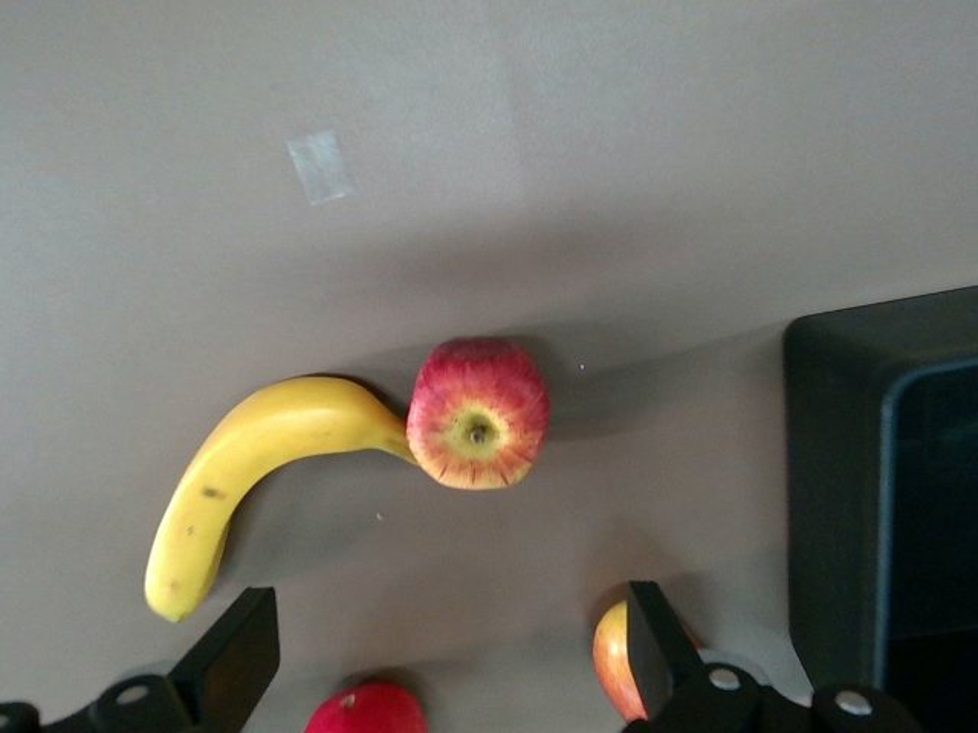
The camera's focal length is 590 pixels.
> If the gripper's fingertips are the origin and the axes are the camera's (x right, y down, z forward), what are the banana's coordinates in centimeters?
-8.1, -4.2, 12.0
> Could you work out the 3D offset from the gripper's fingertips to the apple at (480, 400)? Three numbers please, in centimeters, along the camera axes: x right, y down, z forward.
0.5, -5.0, 8.8
